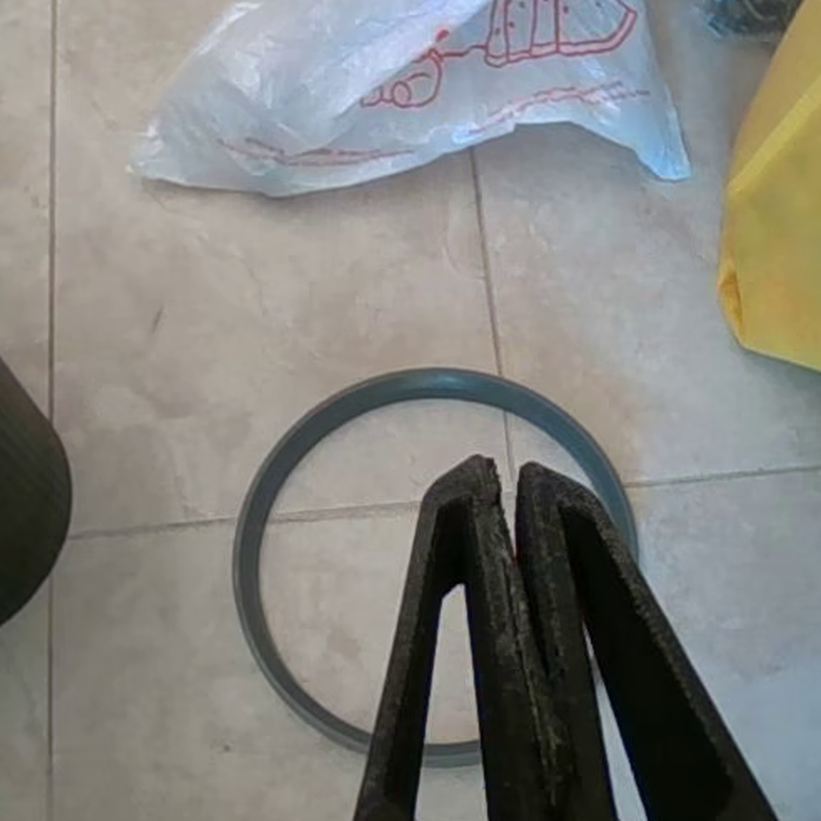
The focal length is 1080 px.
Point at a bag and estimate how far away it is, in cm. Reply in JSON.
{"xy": [402, 45], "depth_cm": 65.4}
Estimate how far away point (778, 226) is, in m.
0.648
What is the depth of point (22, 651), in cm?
67.5
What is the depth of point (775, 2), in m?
0.742
